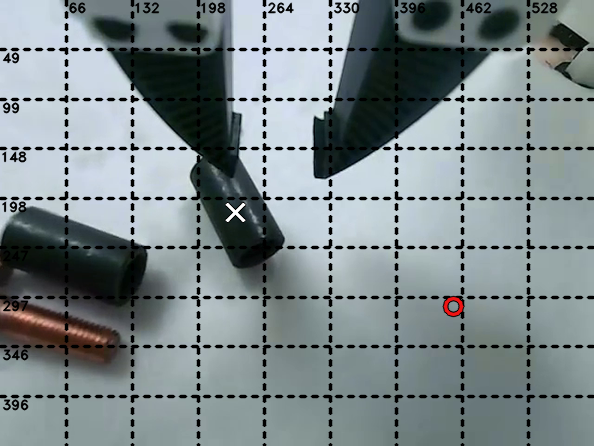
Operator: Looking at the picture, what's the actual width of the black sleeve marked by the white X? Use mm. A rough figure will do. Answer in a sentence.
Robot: To grasp the black sleeve marked by the white X, the gripper must open about 18 mm.
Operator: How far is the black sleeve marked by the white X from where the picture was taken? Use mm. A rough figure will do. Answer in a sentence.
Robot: The camera's distance to the black sleeve marked by the white X comes out to 125 mm.
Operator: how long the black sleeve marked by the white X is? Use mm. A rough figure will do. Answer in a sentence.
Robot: The longest visible dimension of the black sleeve marked by the white X is 33 mm.
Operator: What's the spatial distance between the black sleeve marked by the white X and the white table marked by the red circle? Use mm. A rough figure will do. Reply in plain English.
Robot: Straight-line distance, the black sleeve marked by the white X to the white table marked by the red circle: 77 mm.
